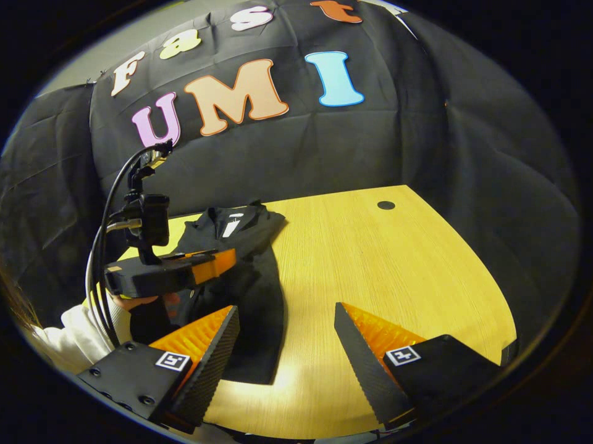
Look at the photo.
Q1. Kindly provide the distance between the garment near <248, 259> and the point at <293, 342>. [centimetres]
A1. Roughly 24.4 cm.

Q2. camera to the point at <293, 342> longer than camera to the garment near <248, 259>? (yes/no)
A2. No.

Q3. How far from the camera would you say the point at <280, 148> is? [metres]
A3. I'd estimate 0.736 m.

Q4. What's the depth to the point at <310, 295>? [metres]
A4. The depth is 0.339 m.

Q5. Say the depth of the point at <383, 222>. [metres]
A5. The depth is 0.514 m.

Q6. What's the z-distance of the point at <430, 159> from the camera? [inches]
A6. Roughly 26.6 in.

